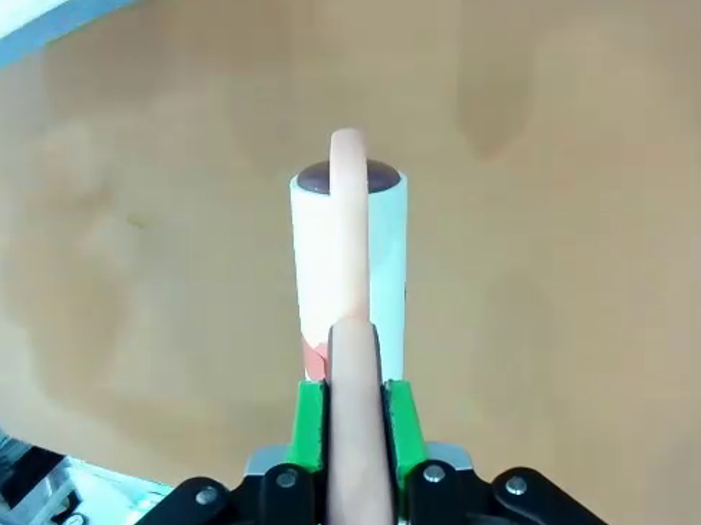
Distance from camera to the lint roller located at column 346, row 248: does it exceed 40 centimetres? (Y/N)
N
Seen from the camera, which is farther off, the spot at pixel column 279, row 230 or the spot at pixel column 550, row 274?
the spot at pixel column 279, row 230
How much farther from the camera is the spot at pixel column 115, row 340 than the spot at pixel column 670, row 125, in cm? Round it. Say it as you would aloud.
twenty-seven centimetres
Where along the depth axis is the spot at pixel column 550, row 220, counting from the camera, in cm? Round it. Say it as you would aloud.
thirty-seven centimetres
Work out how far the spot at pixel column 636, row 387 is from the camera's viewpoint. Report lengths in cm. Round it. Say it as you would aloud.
thirty-nine centimetres
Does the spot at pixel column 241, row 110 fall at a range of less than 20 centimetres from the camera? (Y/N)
N
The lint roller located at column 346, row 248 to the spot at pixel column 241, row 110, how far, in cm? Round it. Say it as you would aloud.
thirty centimetres
